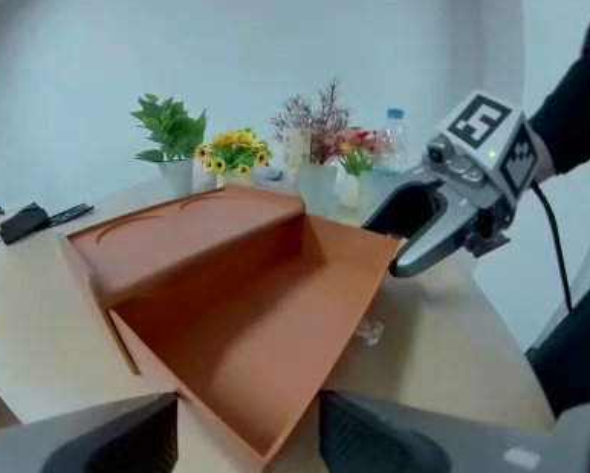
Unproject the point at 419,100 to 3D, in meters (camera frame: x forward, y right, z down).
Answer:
(0.888, 0.517, -0.568)

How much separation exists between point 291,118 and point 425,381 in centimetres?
54.3

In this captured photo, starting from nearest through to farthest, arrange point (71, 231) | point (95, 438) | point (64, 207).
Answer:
point (95, 438), point (71, 231), point (64, 207)

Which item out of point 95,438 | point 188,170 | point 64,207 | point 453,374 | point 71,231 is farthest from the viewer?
point 64,207

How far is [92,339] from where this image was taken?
0.155 meters

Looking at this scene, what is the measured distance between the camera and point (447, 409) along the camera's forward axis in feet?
0.474

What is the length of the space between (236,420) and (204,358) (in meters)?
0.056

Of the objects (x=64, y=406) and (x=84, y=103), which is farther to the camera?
(x=84, y=103)

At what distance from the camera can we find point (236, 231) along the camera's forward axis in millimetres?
215

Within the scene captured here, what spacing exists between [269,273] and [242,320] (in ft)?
0.299

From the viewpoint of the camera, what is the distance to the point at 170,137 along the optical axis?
59.1 centimetres

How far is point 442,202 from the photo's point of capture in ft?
0.722

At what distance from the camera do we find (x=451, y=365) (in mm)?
189

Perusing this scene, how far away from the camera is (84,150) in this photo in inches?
44.88

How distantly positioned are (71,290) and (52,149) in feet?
6.222

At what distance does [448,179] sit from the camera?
0.758 ft

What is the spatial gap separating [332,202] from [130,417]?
50.5 centimetres

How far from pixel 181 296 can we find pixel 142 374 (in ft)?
0.238

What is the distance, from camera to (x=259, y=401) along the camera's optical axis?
12.6cm

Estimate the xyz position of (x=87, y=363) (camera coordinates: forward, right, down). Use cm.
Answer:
(13.1, -18.1, 10.5)

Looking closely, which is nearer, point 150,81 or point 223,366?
point 223,366

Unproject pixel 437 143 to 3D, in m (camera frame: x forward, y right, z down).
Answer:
(0.232, 0.150, -0.101)
